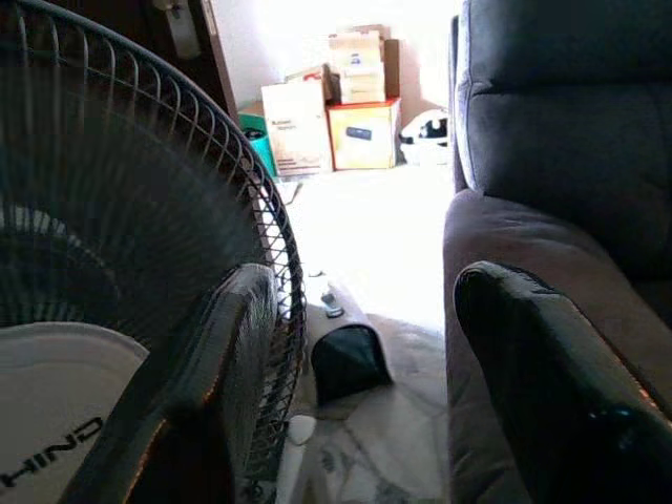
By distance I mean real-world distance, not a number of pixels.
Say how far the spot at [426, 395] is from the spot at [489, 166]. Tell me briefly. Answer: About 60.2 cm, straight-line.
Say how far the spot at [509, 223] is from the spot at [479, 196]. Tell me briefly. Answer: About 12.0 cm, straight-line.
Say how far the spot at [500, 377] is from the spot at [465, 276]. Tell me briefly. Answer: About 2.8 cm, straight-line.
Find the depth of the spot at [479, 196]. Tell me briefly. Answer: Looks like 78.4 cm.
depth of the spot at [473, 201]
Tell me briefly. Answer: Maybe 78.0 cm.
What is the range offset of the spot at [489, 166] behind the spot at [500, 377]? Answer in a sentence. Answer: It's 67.1 cm farther away.
